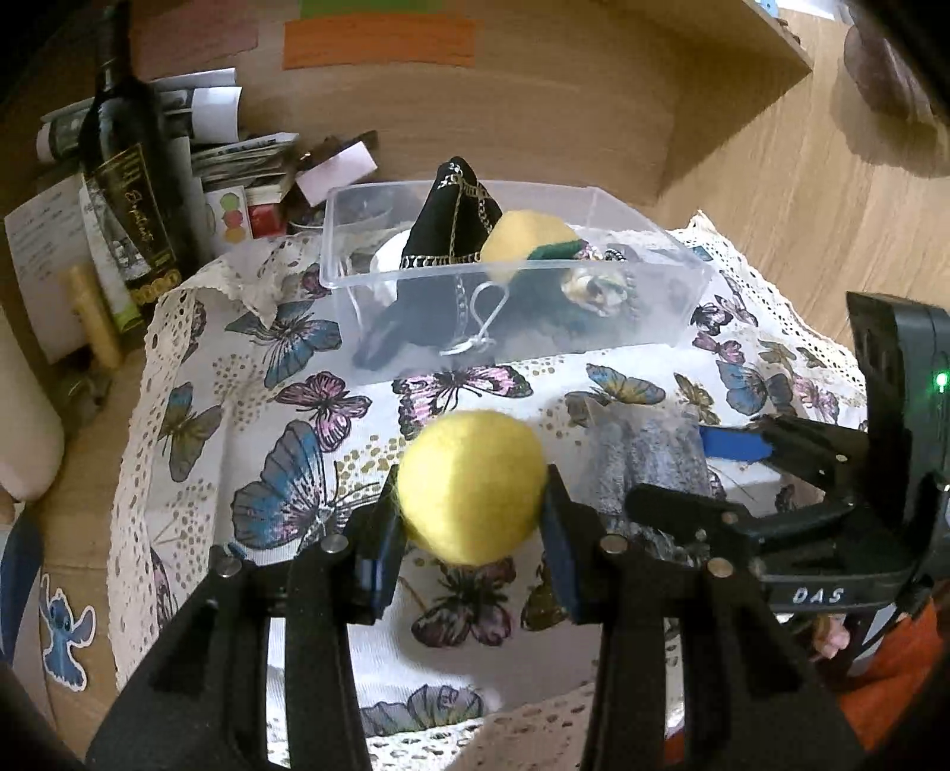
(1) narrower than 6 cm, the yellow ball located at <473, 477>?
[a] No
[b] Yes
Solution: [b] Yes
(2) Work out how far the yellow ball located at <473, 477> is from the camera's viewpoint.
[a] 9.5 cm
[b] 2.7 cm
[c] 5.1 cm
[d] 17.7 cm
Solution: [a] 9.5 cm
